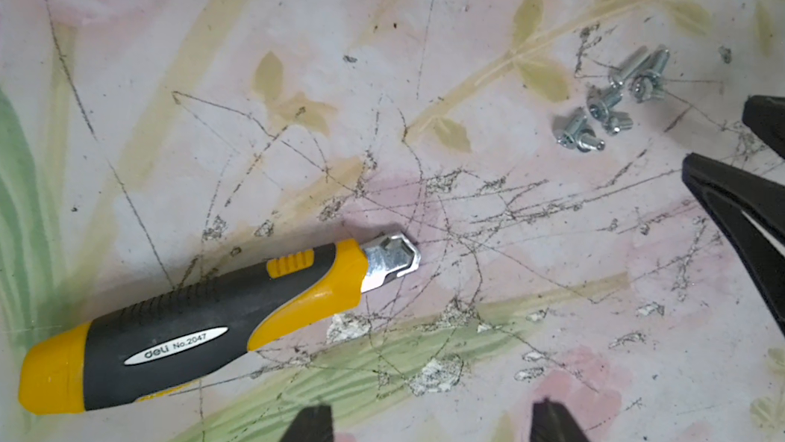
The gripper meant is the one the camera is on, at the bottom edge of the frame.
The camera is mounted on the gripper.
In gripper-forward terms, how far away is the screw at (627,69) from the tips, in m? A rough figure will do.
0.17m.
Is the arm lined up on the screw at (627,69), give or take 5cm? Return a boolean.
False
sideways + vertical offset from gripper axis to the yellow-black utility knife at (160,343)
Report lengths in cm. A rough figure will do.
Left: 11cm; down: 6cm.
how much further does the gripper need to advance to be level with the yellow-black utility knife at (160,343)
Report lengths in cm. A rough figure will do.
8cm.
